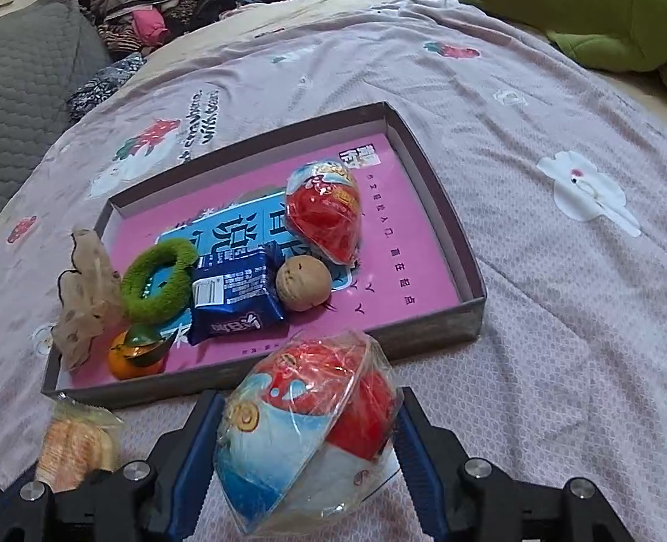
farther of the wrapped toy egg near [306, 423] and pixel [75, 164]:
pixel [75, 164]
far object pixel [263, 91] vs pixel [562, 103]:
pixel [263, 91]
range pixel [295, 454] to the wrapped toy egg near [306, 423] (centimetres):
0.8
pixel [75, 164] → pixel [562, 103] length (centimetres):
72.4
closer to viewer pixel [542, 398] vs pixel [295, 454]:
pixel [295, 454]
